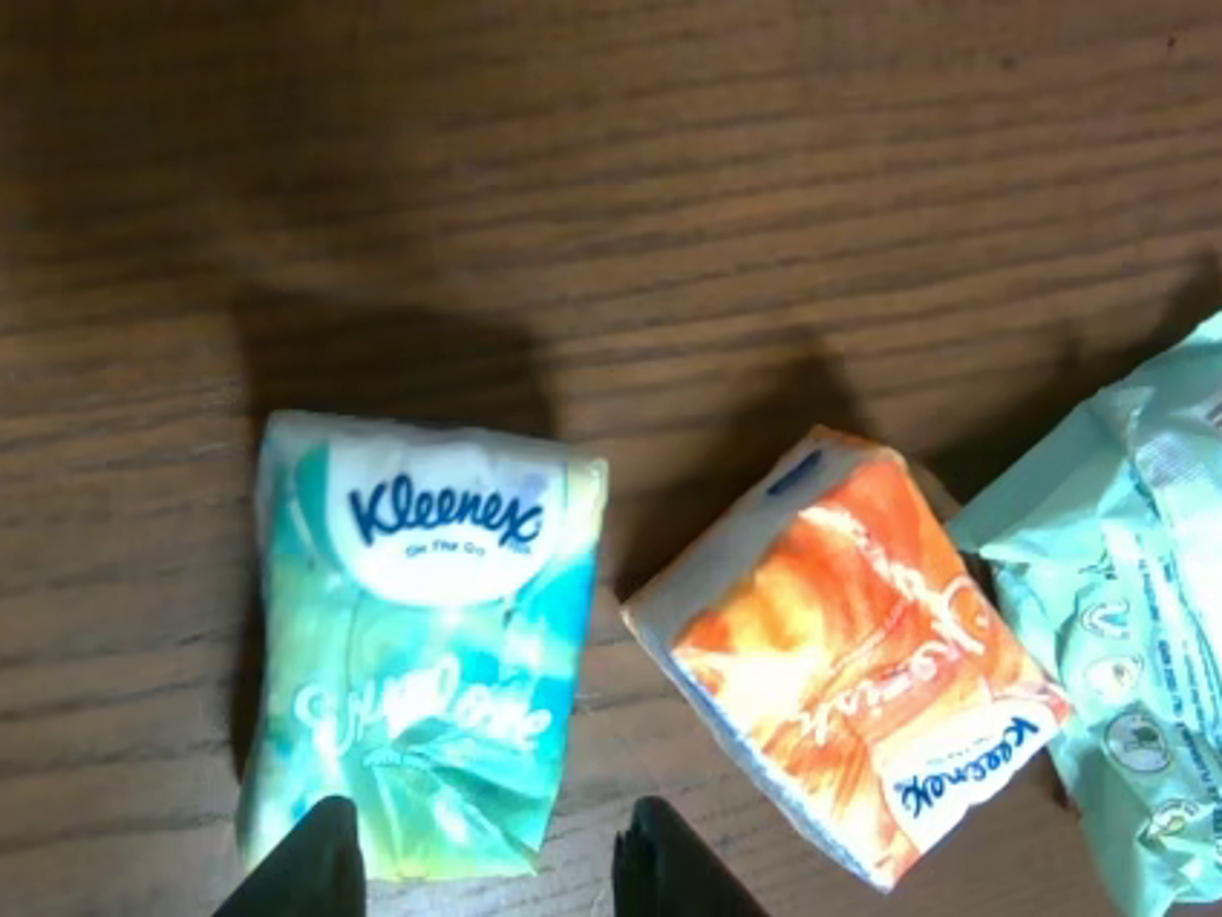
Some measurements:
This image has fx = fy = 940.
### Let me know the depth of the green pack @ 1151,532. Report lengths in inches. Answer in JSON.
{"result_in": 6.7}

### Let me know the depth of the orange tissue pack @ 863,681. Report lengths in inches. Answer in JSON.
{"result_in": 6.4}

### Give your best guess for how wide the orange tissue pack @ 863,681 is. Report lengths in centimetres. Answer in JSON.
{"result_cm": 5.2}

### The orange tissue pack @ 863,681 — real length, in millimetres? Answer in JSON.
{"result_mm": 75}

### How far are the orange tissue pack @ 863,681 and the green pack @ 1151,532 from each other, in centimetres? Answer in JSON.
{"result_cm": 6.4}

